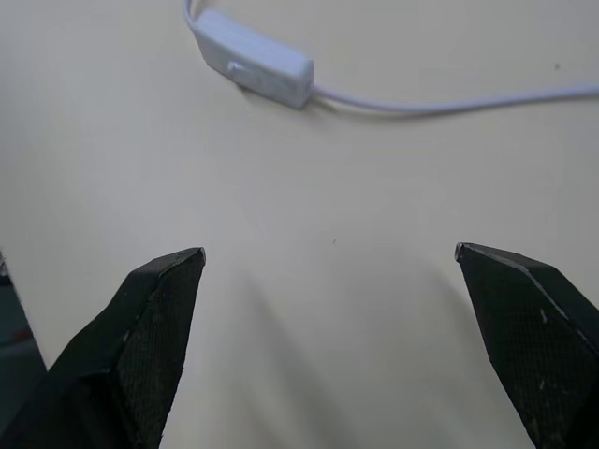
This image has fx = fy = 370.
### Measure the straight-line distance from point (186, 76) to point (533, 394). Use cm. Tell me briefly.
Estimated: 18.3cm.

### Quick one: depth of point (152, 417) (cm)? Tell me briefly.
Maybe 6.7cm.

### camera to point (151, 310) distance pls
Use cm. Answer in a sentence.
The depth is 6.7cm.

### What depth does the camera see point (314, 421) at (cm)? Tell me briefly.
Depth: 12.8cm.

